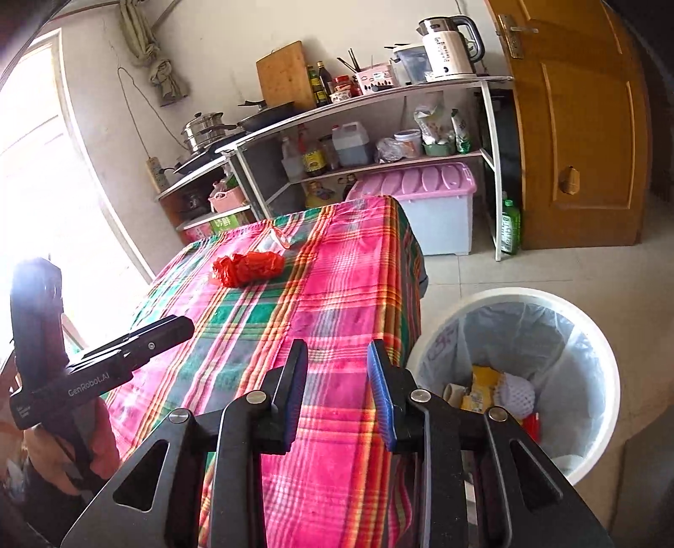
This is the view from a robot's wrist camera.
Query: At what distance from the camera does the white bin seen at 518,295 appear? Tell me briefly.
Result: 0.255 m.
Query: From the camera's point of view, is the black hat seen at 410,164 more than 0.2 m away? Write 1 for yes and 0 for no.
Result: No black hat in view, so I can't say.
